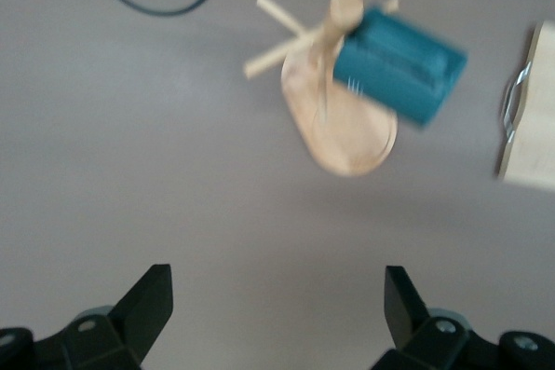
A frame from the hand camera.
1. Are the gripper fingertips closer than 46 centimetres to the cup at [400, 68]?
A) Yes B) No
A) Yes
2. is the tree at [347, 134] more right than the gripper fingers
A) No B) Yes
B) Yes
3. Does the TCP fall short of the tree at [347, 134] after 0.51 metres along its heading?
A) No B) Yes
A) No
